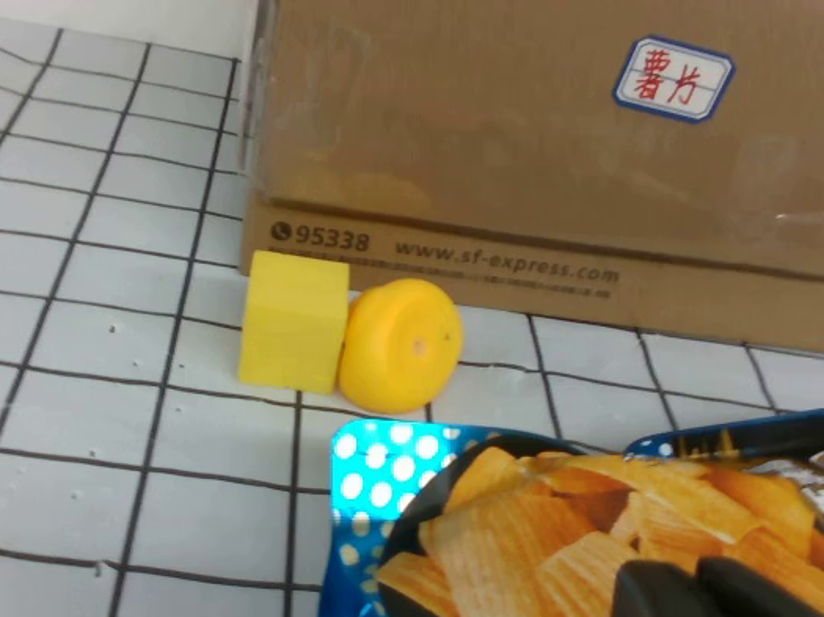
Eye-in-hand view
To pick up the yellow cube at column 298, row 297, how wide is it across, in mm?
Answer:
About 35 mm
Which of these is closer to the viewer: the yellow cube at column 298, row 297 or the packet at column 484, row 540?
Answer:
The packet
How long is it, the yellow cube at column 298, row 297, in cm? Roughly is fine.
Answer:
About 5 cm
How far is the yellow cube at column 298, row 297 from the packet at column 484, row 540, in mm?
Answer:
About 126 mm
